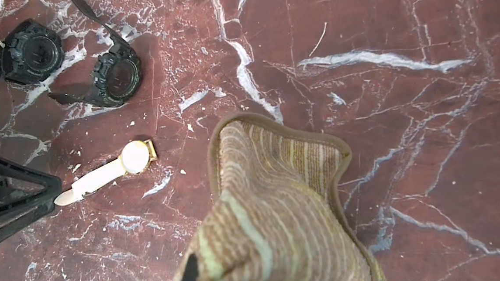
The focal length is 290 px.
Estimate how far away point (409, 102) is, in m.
0.241
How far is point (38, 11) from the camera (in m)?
0.395
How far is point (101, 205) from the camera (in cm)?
30.1
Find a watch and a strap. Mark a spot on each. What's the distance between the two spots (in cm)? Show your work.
Watch: at (134, 157), depth: about 28.8 cm
Strap: at (96, 180), depth: about 29.1 cm
Offset in the image plane: about 4.4 cm
Depth offset = 29.1 - 28.8 = 0.3 cm
Distance = sqrt(offset in the image plane^2 + depth offset^2) = sqrt(4.4^2 + 0.3^2) = 4.4 cm
